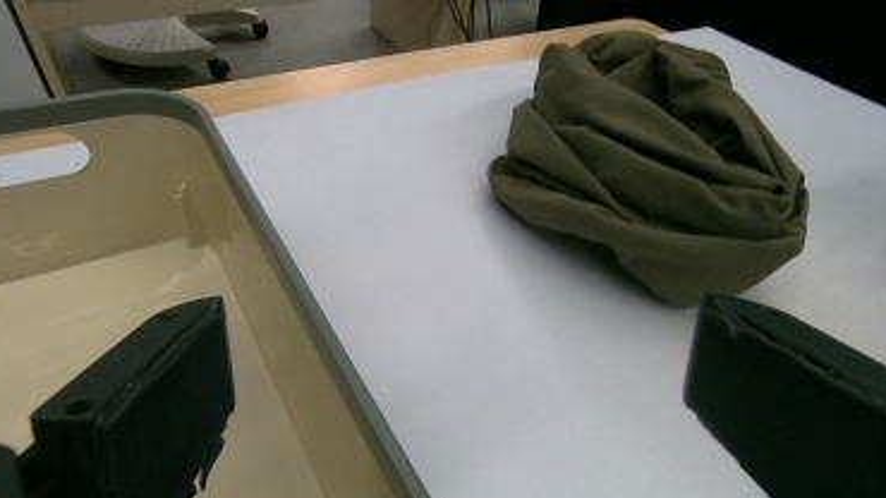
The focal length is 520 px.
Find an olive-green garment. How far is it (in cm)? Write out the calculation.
Location: (647, 168)
Endpoints: (536, 91), (803, 241)
Apparent size = sqrt((803 - 536)^2 + (241 - 91)^2) = 306 px
Physical size: about 16.8 cm
Depth = focal length * physical size / apparent size = 520 * 16.8 / 306 = 28.5 cm
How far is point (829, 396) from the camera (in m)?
0.065
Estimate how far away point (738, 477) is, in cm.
23.0
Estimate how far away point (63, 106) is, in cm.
23.3
